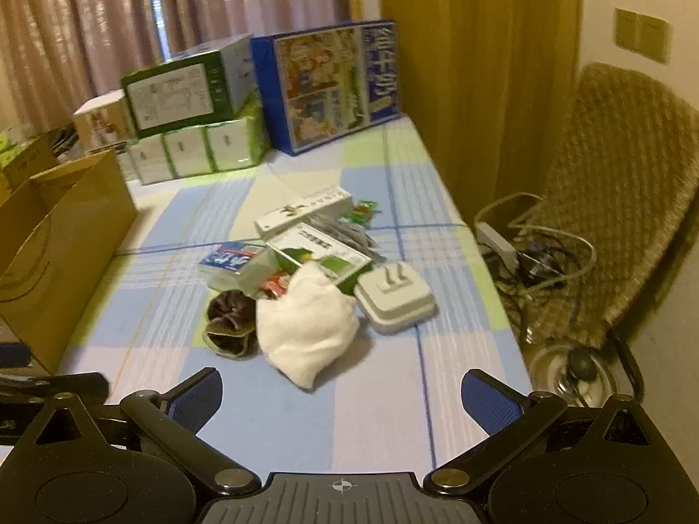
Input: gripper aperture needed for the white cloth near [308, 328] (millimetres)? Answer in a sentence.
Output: It's about 85 millimetres across.
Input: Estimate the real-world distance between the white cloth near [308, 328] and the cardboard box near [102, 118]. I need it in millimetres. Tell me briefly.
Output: Somewhere around 639 millimetres.
